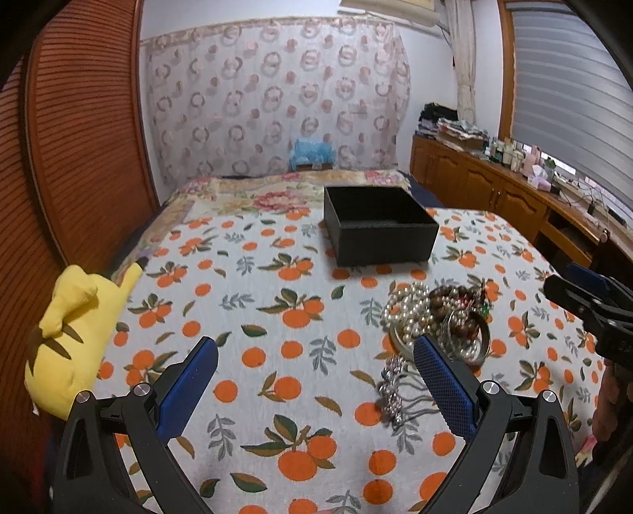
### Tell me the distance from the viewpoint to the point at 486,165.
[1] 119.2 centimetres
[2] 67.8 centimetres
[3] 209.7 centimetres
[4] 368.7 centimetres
1

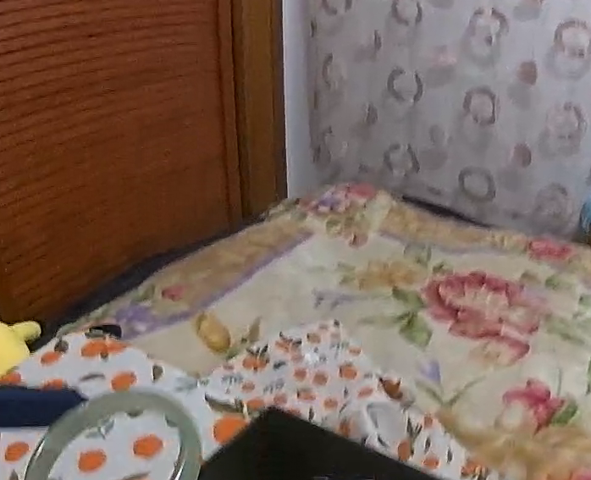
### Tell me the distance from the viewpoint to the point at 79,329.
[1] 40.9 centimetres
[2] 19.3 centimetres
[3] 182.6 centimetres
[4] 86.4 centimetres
4

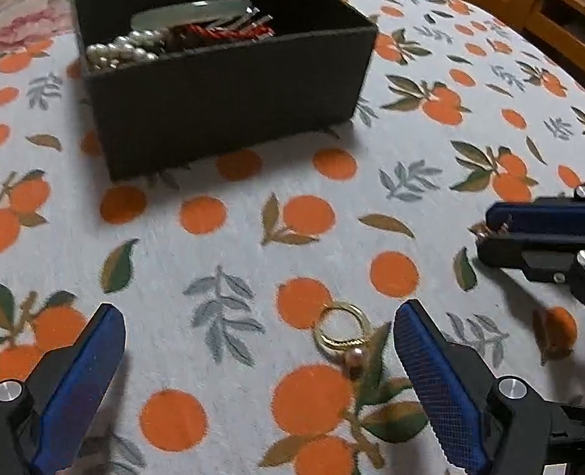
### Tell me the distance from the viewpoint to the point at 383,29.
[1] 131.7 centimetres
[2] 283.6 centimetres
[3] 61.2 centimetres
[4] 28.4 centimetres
4

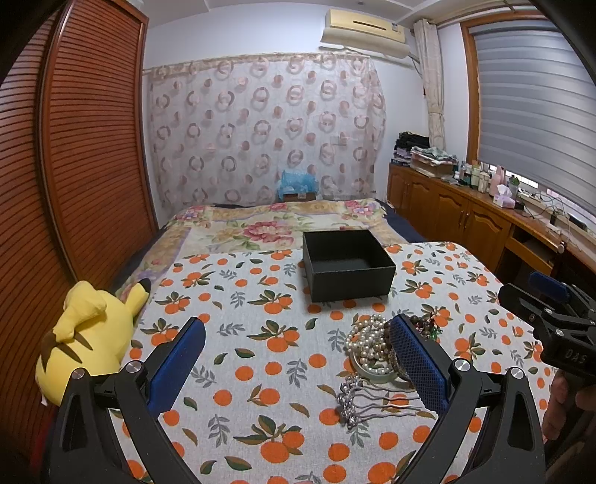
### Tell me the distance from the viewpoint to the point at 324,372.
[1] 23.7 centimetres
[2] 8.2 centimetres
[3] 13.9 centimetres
1

